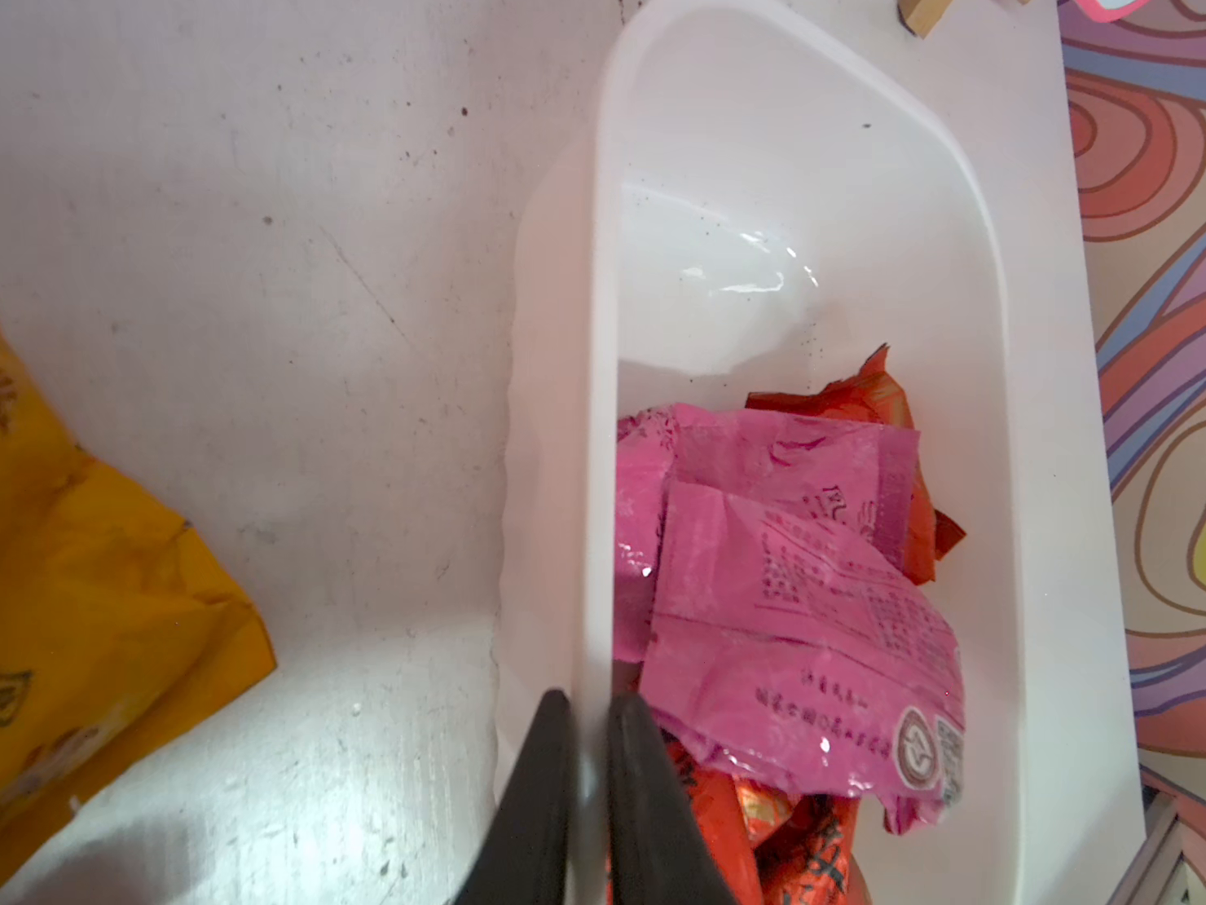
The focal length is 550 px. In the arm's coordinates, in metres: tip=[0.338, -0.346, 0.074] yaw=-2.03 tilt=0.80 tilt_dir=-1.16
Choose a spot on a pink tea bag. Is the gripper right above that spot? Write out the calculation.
Pink tea bag: pixel (799, 678)
Spot straight below the gripper: (465, 642)
Gap right in the picture ≈ 0.054 m
Gap up in the picture ≈ -0.001 m
Picture right, in the arm's axes = (cos(yaw), sin(yaw)) = (cos(-2.03), sin(-2.03)) = (-0.443, -0.896)
Picture up, in the arm's axes = (-sin(yaw), cos(yaw)) = (0.896, -0.443)
Move = gap right × picture right + gap up × picture up = 0.054 × (-0.443, -0.896) + (-0.001) × (0.896, -0.443) = (-0.025, -0.048) m
Target = tip + move = (0.338, -0.346) + (-0.025, -0.048) = (0.313, -0.394) m
Distance to move = √((-0.025)² + (-0.048)²) = 0.054 m
Lined up (within 0.02 m)? 0.054 ≥ 0.02, so no
